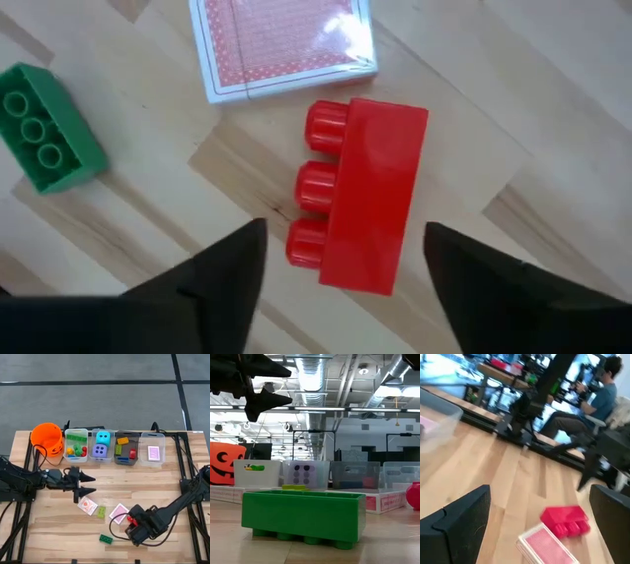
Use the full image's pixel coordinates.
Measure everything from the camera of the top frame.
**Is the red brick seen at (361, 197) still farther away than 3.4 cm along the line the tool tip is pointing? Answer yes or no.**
yes

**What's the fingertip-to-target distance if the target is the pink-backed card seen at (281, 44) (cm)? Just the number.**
10.6

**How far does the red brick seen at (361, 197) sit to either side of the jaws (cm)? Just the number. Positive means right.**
1.1

